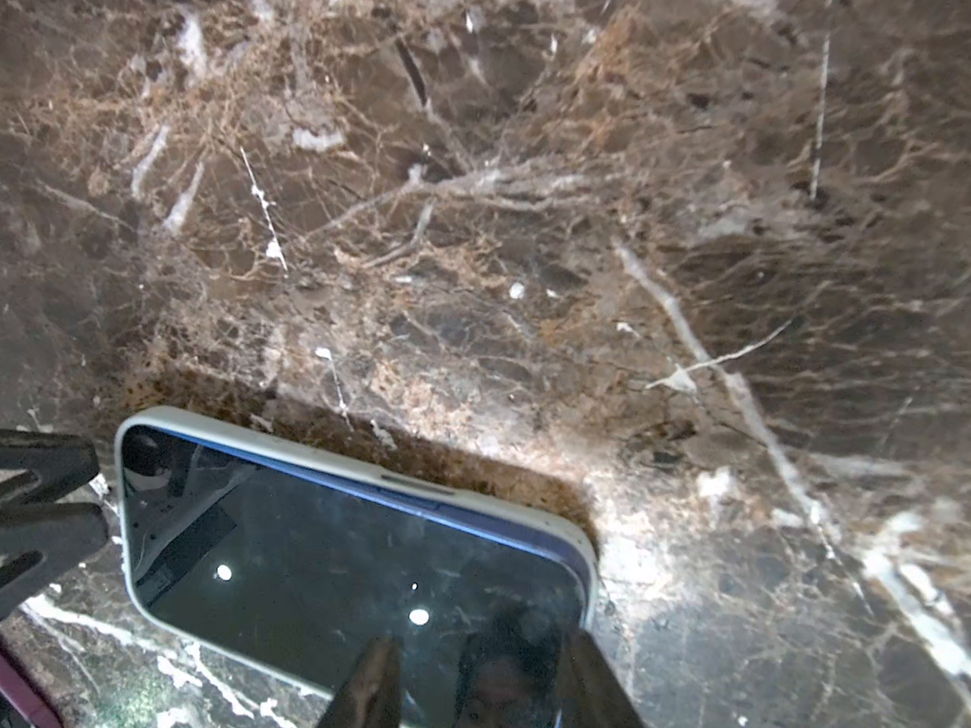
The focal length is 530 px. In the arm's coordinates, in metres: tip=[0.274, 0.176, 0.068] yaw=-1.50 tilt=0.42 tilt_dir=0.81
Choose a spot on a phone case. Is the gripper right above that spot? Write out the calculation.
Phone case: pixel (518, 526)
Going straight down, the gripper lands at: (520, 544)
Error right in the picture ~ -0.001 m
Error up in the picture ~ 0.003 m
Picture right, in the arm's axes = (cos(yaw), sin(yaw)) = (cos(-1.50), sin(-1.50)) = (0.071, -0.997)
Picture up, in the arm's axes = (-sin(yaw), cos(yaw)) = (0.997, 0.071)
Move = error right * picture right + error up * picture up = -0.001 * (0.071, -0.997) + 0.003 * (0.997, 0.071) = (0.003, 0.001) m
New position = tip + move = (0.274, 0.176) + (0.003, 0.001) = (0.277, 0.177) m
Distance to move = sqrt(0.003**2 + 0.001**2) = 0.003 m
Lined up (within 0.02 m)? 0.003 < 0.02, so yes
